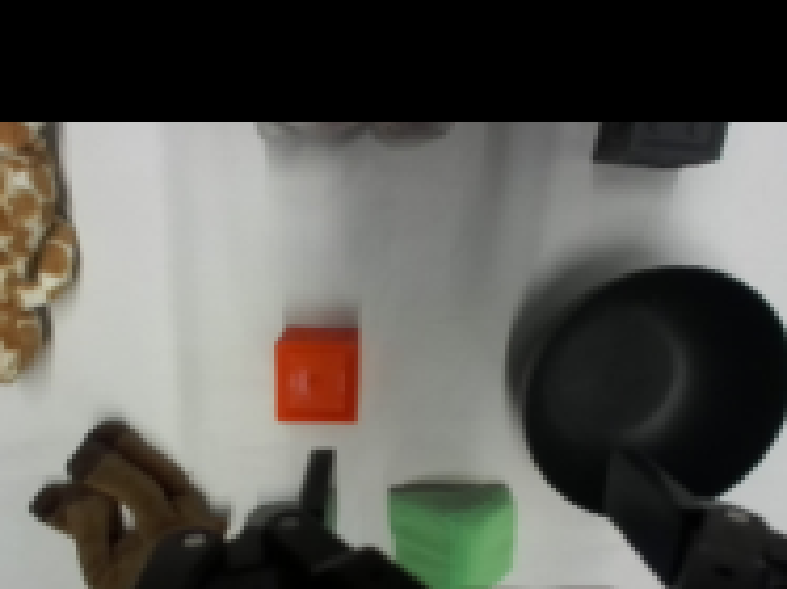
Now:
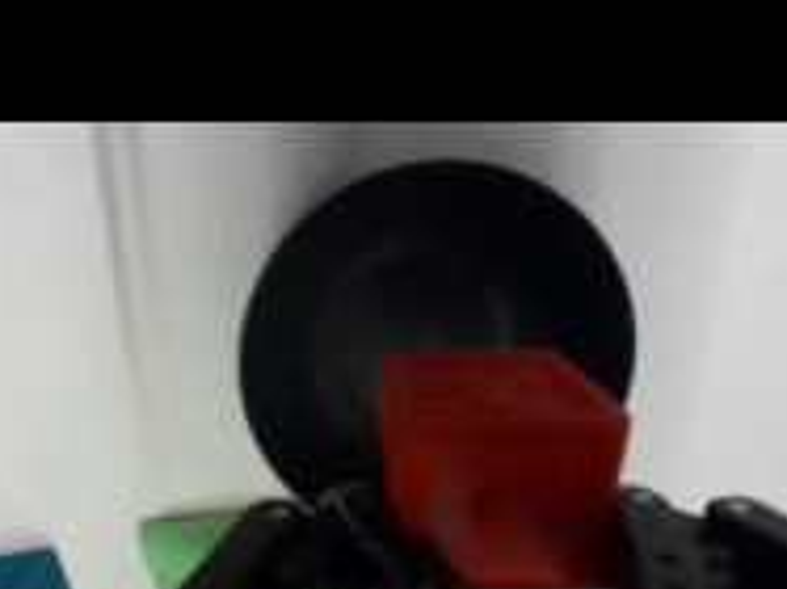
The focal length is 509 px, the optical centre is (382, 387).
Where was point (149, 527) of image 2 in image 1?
[395, 489]
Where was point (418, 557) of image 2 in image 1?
on the gripper
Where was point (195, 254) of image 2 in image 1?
[467, 302]
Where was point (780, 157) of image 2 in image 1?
out of view
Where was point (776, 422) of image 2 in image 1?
out of view
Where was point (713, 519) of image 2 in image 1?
on the gripper
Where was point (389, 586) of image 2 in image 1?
on the gripper
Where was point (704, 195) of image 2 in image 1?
out of view
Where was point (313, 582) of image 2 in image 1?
on the gripper
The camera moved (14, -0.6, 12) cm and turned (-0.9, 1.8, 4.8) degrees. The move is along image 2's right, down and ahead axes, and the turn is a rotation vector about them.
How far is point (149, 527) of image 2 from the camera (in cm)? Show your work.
Match in image 1: (395, 489)
Lens distortion: small
With the camera's turn undone = (395, 489) rotated by (0.9, -1.8, -4.8) degrees = (387, 480)
Disparity in x = 387 - 149 = 238 px
Pixels from centre = 387 - 382 = 5 px
Depth = (focal length * move right - pixels from centre * move ahead) / disparity = (509 * 14 - 5 * 12) / 238 = (7126 - 60) / 238 = 7066 / 238 = 29.7 cm
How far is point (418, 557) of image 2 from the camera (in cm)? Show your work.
Match in image 1: it moves with the camera, so can't triangulate
Estimated depth ≈ 9.3 cm
